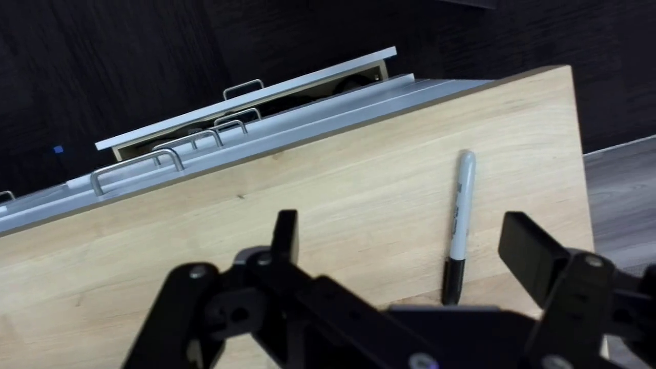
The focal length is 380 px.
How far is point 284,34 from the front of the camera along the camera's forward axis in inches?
42.91

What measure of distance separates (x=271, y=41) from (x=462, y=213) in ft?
3.14

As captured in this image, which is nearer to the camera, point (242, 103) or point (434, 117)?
point (434, 117)

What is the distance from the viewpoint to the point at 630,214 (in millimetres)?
1214

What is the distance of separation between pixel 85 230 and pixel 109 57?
1.01 m

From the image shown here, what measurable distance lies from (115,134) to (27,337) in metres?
0.97

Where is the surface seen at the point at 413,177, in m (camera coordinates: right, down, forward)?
(0.066, -0.007, 0.293)

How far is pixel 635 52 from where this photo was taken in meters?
1.08

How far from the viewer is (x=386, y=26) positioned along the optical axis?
1079mm

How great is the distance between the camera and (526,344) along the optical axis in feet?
0.26

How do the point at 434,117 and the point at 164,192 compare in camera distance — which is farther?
the point at 164,192

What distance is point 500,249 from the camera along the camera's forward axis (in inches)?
6.31

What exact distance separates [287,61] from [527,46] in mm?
696

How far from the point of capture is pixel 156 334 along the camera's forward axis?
0.08m

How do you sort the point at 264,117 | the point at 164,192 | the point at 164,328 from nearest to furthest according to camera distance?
the point at 164,328 → the point at 164,192 → the point at 264,117

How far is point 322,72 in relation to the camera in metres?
0.88

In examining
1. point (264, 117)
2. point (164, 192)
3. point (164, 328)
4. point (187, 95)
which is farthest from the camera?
point (187, 95)

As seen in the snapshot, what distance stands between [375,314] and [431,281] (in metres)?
0.25

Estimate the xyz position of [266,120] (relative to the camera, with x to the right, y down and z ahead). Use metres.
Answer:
(-0.127, -0.131, 0.755)

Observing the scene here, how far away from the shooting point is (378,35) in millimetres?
1086

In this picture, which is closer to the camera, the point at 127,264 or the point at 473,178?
the point at 473,178

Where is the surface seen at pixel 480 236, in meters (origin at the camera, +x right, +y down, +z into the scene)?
(0.123, 0.041, 0.306)
